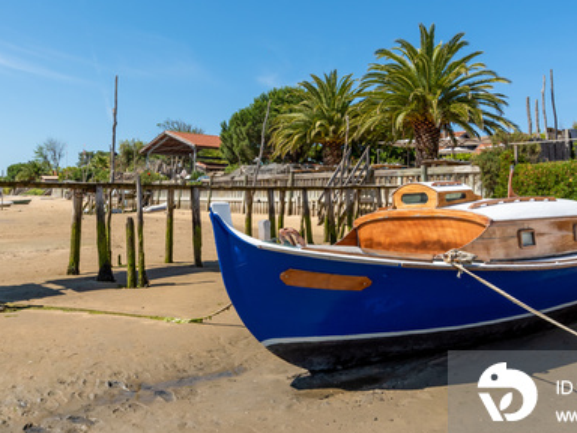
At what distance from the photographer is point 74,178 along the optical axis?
45.6 m

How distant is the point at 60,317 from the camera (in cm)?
757

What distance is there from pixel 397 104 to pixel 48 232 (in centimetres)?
1622

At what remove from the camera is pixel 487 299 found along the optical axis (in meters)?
6.49

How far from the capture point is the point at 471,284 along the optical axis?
618 centimetres

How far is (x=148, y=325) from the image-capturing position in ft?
24.7

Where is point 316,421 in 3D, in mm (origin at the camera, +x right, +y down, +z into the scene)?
(222, 1908, 4984)

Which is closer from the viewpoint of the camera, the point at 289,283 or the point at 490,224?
the point at 289,283

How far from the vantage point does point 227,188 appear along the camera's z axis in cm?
1460

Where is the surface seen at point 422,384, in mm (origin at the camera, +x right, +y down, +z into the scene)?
(1409, 1802, 5944)

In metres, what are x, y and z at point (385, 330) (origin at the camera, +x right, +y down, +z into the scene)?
(1.03, 1.24, 5.94)

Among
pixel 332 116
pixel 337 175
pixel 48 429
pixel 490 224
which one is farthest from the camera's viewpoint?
pixel 332 116

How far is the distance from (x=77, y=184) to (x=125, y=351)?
5606 mm

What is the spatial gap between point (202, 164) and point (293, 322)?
1454 inches

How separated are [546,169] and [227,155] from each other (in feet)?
91.7

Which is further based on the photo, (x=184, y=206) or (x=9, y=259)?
(x=184, y=206)

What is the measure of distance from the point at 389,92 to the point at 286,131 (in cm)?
907

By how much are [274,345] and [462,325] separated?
230cm

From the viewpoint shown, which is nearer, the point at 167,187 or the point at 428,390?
the point at 428,390

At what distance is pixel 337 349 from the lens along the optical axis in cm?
586

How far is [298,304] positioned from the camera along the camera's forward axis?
5489 mm

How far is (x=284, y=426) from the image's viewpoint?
4.86 m

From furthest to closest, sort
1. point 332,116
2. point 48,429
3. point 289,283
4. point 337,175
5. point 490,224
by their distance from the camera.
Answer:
1. point 332,116
2. point 337,175
3. point 490,224
4. point 289,283
5. point 48,429
